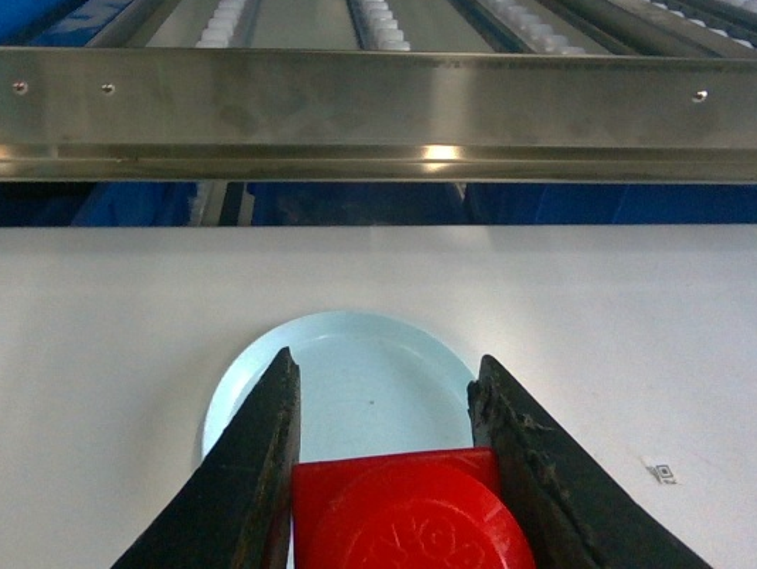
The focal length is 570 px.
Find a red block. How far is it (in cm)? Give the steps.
Pixel: (416, 512)
Opposite edges: (292, 508), (508, 508)
Size in the image = 508 - 292 = 216 px
Real size ≈ 2.8 cm
Distance = focal length * real size / size in the image = 570 * 2.8 / 216 = 7.4 cm
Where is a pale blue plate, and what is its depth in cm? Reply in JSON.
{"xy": [338, 321], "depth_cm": 41.9}
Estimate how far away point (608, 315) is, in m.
0.460
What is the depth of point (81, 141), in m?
0.402
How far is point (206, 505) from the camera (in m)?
0.065
